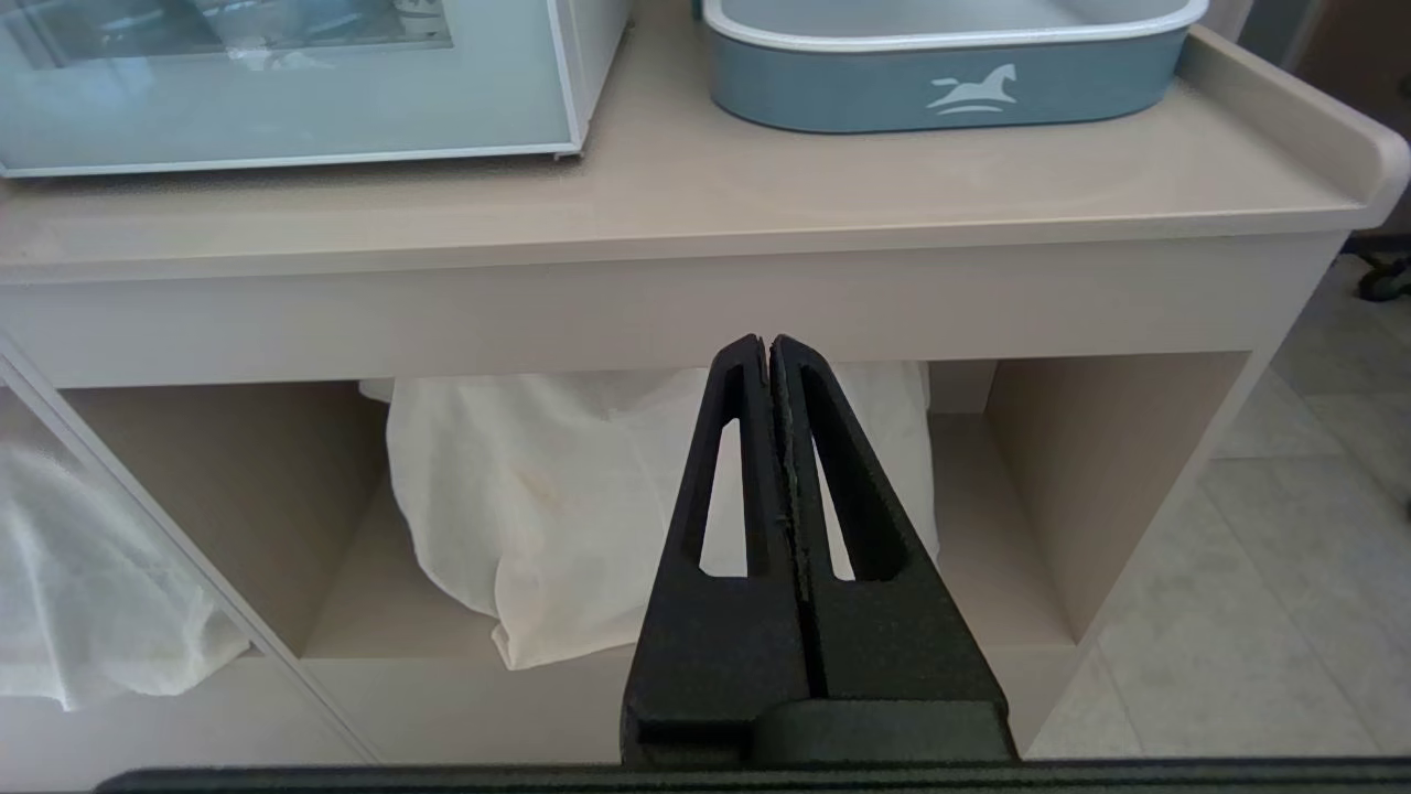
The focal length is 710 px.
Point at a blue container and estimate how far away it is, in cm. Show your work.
Pixel: (825, 64)
Edge pixels: (711, 66), (1175, 66)
Span in the image = 1175 − 711 = 464 px
Actual span ≈ 31.4 cm
Distance = focal length × actual span / span in the image = 710 × 31.4 / 464 = 48.0 cm
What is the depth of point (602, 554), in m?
0.713
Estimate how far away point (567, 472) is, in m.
0.671
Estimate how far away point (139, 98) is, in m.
0.429
